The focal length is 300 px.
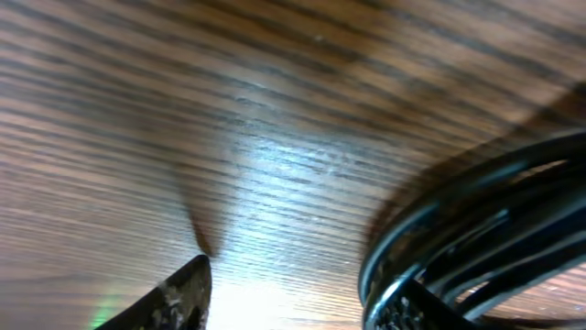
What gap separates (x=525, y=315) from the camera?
116mm

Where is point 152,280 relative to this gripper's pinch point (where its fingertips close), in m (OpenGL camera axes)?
(-0.053, -0.010, -0.017)

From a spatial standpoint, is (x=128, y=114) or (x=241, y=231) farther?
(x=241, y=231)

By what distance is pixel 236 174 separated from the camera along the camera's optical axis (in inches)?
2.74

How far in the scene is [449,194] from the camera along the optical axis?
6.8 cm

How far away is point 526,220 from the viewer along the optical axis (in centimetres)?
6.9

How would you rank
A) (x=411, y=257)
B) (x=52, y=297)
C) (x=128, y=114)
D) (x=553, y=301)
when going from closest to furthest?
(x=128, y=114), (x=411, y=257), (x=553, y=301), (x=52, y=297)

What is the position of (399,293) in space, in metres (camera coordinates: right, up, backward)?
(0.026, -0.031, -0.073)

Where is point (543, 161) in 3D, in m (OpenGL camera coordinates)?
(0.051, 0.001, -0.060)

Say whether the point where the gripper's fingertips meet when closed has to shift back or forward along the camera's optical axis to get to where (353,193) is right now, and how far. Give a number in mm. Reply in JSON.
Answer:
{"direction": "back", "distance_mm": 23}

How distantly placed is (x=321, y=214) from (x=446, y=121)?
3.8 centimetres

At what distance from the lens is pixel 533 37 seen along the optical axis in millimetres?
45

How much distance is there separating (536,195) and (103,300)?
16.0 cm

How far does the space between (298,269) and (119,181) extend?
0.199 feet

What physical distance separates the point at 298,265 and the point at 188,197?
1.71 inches

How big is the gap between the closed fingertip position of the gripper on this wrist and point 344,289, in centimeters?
2.6

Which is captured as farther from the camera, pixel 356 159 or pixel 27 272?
pixel 27 272

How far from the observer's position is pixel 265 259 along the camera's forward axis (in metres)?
0.096

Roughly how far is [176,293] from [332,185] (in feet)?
0.147

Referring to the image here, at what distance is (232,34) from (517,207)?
2.83 inches

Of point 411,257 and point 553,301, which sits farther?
point 553,301

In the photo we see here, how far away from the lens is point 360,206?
75 millimetres

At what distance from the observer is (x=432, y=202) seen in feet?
0.230

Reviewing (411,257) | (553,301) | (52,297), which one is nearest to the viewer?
(411,257)

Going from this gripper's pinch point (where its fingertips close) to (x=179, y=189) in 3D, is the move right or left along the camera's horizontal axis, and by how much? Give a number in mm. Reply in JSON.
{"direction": "left", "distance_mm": 28}

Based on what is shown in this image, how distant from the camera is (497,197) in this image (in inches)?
2.69

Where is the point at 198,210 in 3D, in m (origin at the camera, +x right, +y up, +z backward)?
(-0.026, -0.012, -0.080)
